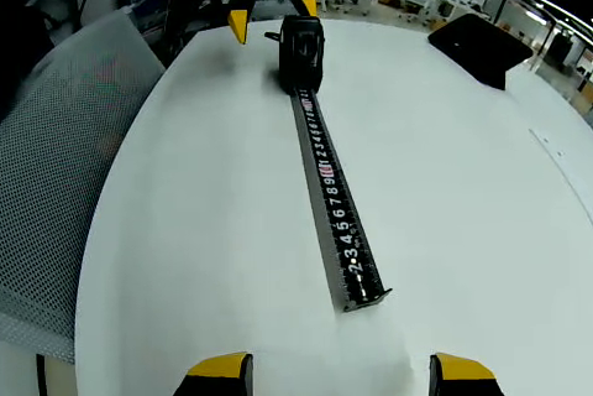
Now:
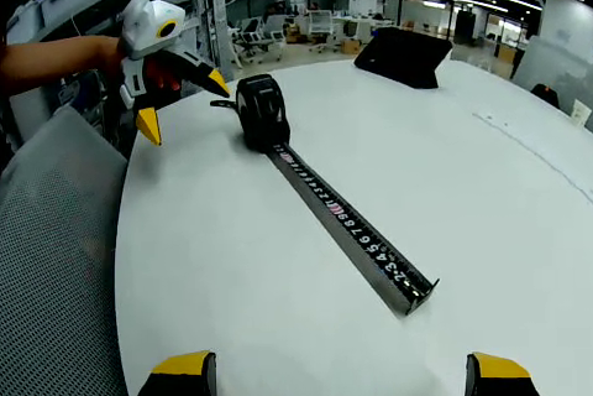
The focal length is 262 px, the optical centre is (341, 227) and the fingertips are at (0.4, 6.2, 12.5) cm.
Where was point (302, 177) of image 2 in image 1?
[310, 128]
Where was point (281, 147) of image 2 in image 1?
[306, 93]
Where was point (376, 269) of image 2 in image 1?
[333, 249]
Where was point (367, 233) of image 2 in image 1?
[345, 207]
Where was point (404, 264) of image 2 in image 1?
[366, 256]
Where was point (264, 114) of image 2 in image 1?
[298, 55]
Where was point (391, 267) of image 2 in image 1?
[350, 254]
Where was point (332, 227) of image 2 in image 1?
[314, 189]
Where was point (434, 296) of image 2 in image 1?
[384, 303]
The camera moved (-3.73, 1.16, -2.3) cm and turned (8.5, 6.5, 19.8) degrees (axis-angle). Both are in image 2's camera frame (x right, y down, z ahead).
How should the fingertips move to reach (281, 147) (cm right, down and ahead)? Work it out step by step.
In image 1: (306, 93)
Lens distortion: too large to triangulate
Estimated depth ≈ 29.0 cm
Right of the camera ≈ -7.0 cm
Down from the camera ≈ -9.3 cm
From the fingertips = (right, down, depth) - fingertips = (-7.0, -9.3, 29.0) - (0.4, 6.2, 12.5) = (-7.4, -15.5, 16.5) cm
Is that point where the fingertips would close? no
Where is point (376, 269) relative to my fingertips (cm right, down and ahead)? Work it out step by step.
In image 1: (333, 249)
Lens distortion: small
With the camera's turn undone = (333, 249) rotated by (-8.5, -6.5, -19.8) degrees = (318, 295)
Shift in x = 318 - 376 = -58 px
Pixels from centre = 318 - 341 = -23 px
Depth = (focal length · move right - pixels from centre · move ahead) / shift = (262 · (-3.73) - (-23) · (-2.3)) / (-58) = (-977.26 - 52.9) / (-58) = -1030.16 / (-58) = 17.8 cm
Right of the camera = (x - centre x) · depth / focal length = (376 - 341) · 17.8 / 262 = 2.4 cm
Down from the camera = (y - centre y) · depth / focal length = (269 - 227) · 17.8 / 262 = 2.9 cm
From the fingertips = (right, down, depth) - fingertips = (2.4, 2.9, 17.8) - (0.4, 6.2, 12.5) = (2.0, -3.3, 5.3) cm
Is that point where the fingertips would close? no
